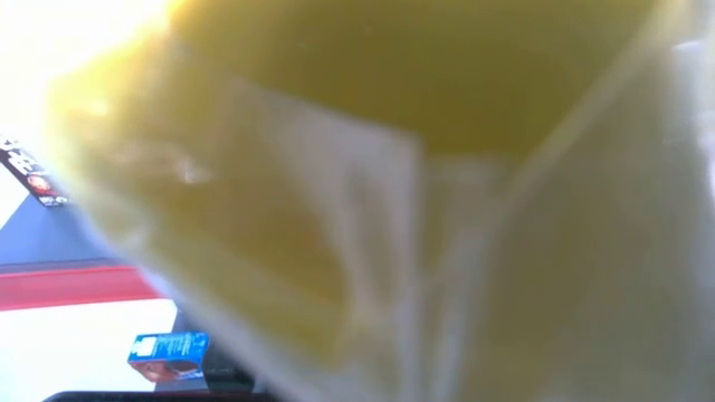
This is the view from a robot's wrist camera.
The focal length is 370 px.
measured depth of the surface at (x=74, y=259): 0.359 m
